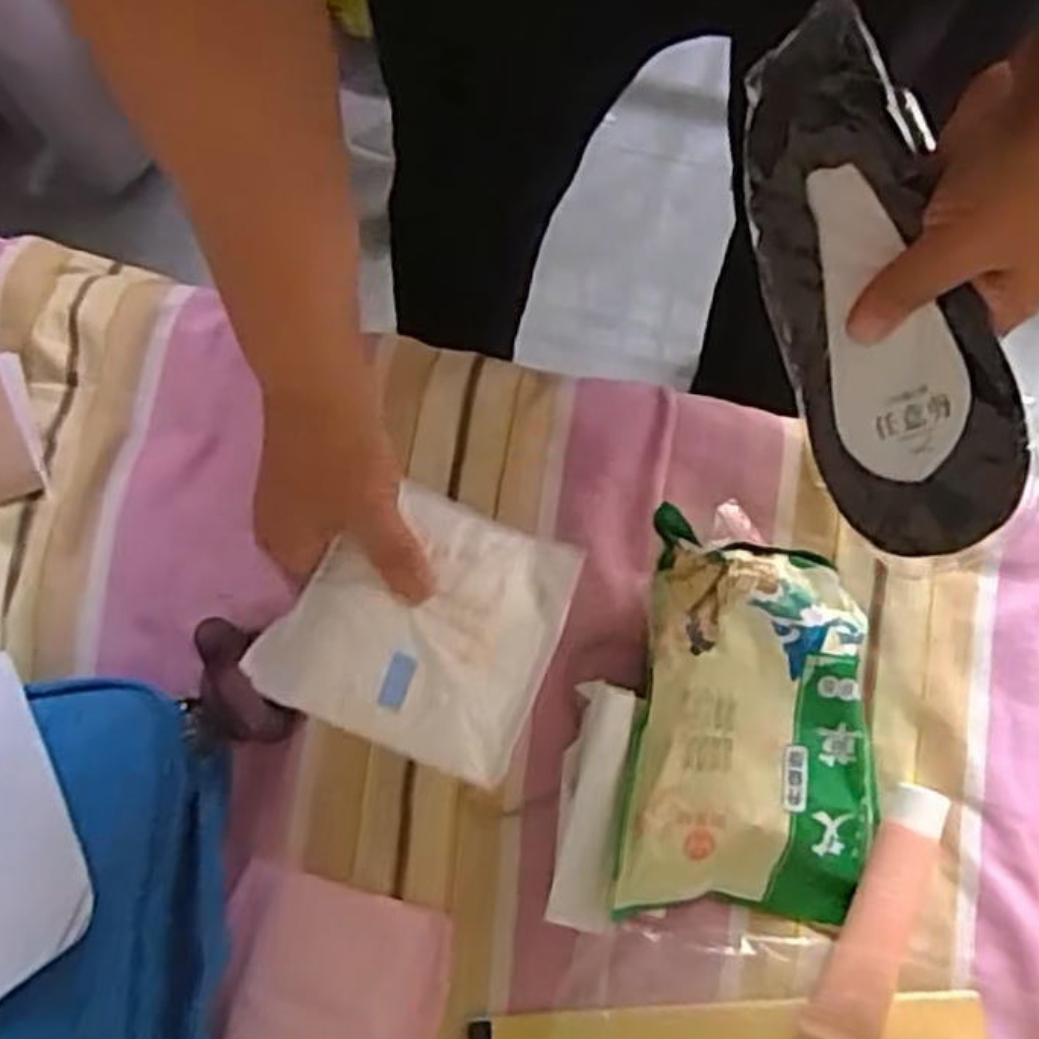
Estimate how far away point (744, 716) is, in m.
0.522
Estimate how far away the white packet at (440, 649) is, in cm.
49.8
